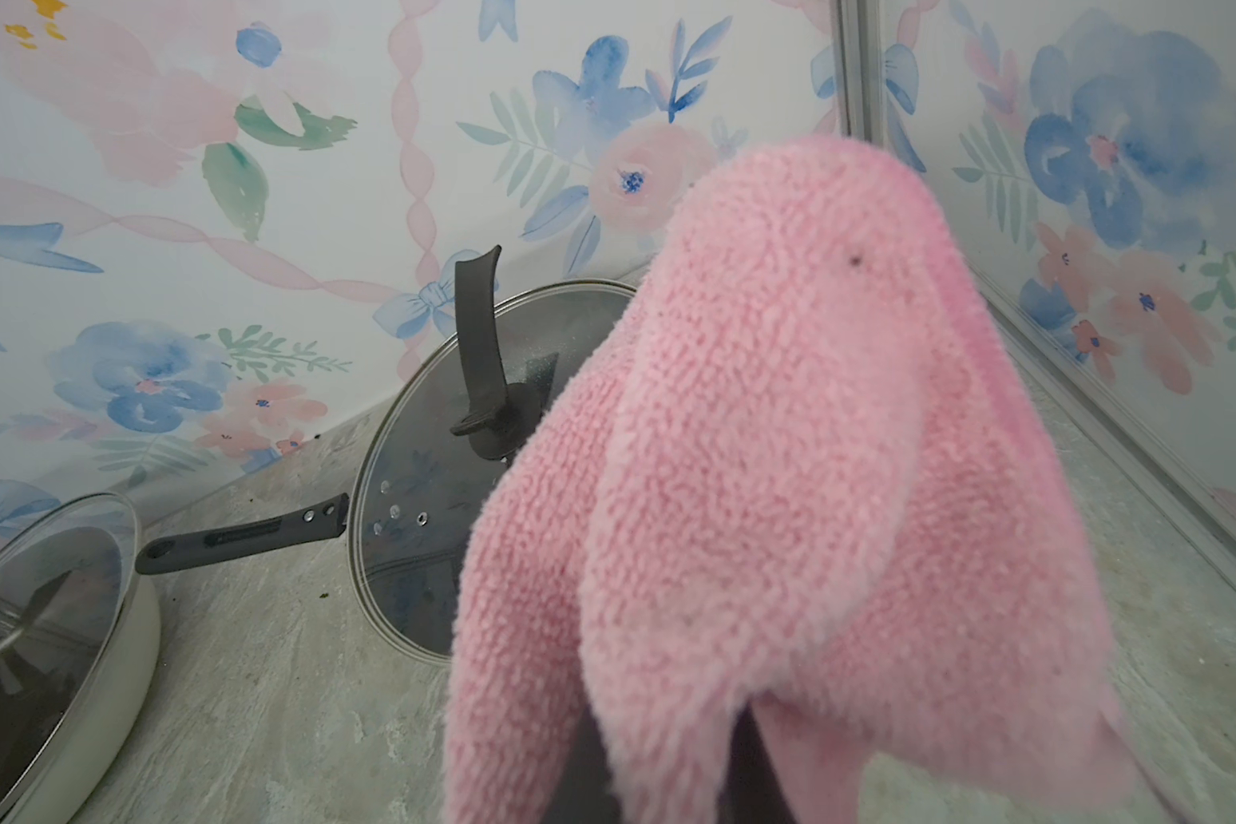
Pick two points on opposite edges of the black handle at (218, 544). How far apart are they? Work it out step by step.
Real size ≈ 17.4 cm
Opposite edges: (135, 565), (347, 513)
Size in the image = √((347 − 135)² + (565 − 513)²) = 218 px
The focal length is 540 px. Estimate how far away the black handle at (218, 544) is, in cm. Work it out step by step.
Distance from the camera = focal length × real size ÷ size in the image = 540 × 17.4 ÷ 218 = 43.1 cm
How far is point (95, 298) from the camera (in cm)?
50.2
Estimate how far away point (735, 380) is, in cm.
7.4
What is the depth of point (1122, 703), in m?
0.305
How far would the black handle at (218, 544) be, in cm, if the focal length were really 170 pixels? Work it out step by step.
Distance from the camera = focal length × real size ÷ size in the image = 170 × 17.4 ÷ 218 = 13.6 cm
